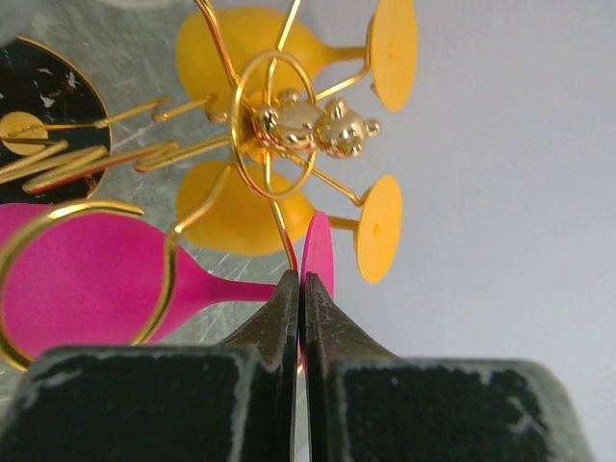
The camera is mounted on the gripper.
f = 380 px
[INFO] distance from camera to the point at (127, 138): 41cm
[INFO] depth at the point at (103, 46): 38cm
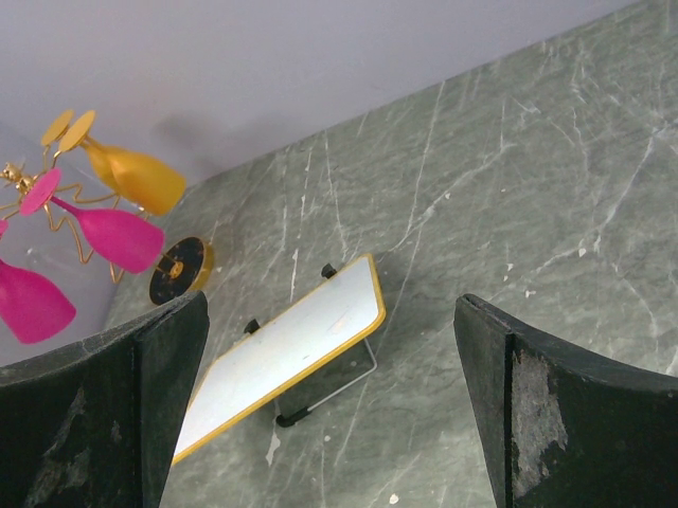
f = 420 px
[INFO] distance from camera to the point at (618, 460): 7cm
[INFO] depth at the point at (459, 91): 68cm
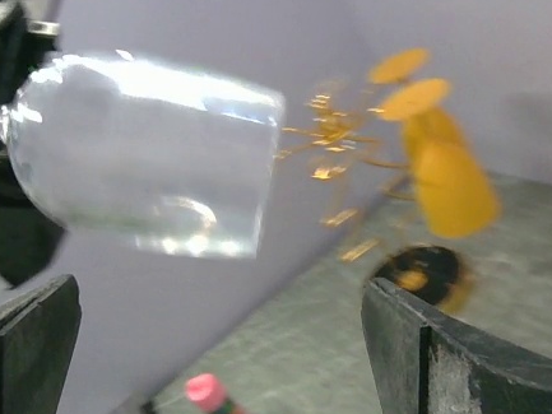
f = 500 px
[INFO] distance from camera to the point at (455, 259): 74cm
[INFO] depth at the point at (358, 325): 76cm
